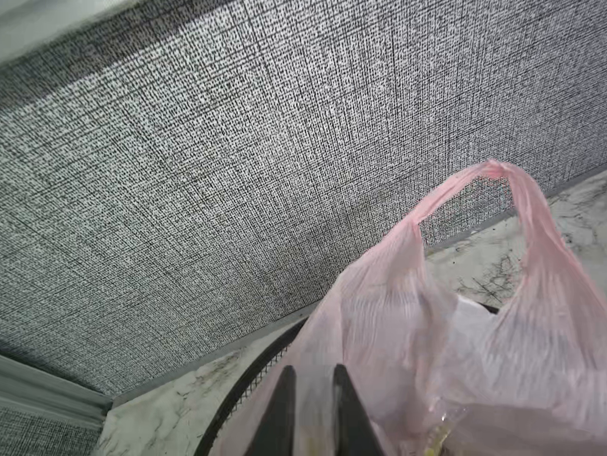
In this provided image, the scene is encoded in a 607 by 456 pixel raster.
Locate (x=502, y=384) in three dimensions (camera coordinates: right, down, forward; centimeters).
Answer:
(8.6, 6.3, 10.7)

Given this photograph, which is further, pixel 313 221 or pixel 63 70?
pixel 313 221

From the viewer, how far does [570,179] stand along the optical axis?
0.472 metres

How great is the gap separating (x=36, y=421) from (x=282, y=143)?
0.592 metres

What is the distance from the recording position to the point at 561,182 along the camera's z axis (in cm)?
47.1

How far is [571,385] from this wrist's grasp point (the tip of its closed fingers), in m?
0.102

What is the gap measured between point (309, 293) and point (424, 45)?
1.332 ft

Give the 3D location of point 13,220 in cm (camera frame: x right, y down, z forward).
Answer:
(-35.0, -0.8, 31.5)

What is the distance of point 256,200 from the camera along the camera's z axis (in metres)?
0.374

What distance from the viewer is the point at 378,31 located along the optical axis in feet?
0.954

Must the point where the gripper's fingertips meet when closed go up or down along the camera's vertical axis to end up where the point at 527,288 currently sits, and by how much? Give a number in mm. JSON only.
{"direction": "up", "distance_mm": 25}

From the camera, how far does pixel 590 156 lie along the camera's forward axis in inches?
17.75

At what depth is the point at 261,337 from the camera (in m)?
0.477

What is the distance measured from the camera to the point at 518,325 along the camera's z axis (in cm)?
10.9

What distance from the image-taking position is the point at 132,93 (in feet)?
0.885

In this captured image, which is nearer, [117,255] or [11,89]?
[11,89]

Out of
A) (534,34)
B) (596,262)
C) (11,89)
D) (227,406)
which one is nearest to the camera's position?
(227,406)

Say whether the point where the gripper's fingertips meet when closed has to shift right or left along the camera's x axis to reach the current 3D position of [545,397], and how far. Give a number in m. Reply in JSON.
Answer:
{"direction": "right", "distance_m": 0.095}

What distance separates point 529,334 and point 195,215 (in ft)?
1.193

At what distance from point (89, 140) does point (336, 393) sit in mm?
349

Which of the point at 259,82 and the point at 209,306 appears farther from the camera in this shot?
the point at 209,306

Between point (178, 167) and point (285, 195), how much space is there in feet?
0.478

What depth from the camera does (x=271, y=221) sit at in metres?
0.399

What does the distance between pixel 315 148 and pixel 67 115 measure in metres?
0.272

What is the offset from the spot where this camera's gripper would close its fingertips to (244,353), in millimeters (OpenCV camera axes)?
(-109, 163, 367)

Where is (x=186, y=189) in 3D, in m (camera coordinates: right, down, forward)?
(-0.155, -0.047, 0.341)

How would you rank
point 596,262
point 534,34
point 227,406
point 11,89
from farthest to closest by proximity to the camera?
point 596,262
point 534,34
point 11,89
point 227,406
